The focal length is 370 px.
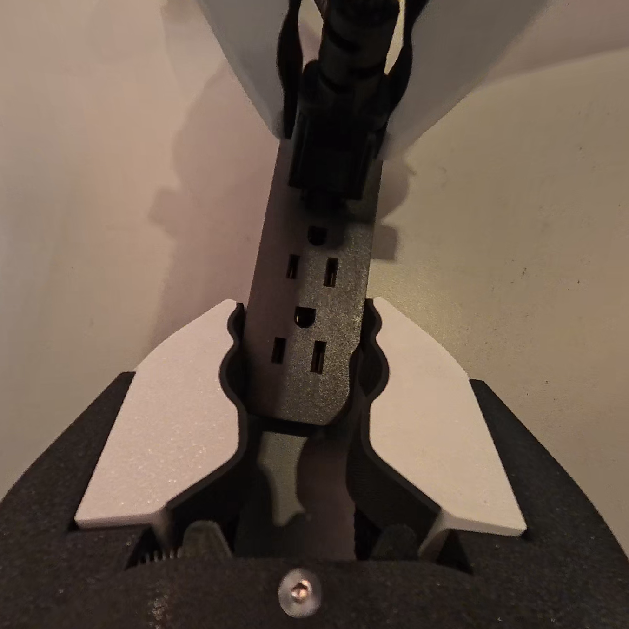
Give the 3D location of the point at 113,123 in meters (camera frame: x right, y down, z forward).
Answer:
(-0.088, -0.083, 0.166)

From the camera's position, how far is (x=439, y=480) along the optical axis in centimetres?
6.8

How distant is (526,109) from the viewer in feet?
0.57

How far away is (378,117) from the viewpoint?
0.09 m

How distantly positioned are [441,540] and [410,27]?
0.334ft

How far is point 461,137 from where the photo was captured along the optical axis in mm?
170

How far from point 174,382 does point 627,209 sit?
19.2cm

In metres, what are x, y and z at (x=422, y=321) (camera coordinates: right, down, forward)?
(0.043, 0.003, 0.148)

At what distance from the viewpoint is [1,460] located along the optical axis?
12.9 centimetres

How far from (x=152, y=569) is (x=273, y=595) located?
0.02 meters

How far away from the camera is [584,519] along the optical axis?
0.06m

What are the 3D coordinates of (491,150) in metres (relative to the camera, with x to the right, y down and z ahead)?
(0.078, -0.071, 0.169)

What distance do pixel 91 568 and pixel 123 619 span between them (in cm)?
1.2

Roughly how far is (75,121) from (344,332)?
153 mm

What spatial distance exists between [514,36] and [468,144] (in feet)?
0.30

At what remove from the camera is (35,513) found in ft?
0.20

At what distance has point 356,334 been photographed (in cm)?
12.3

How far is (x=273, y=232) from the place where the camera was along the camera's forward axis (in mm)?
130
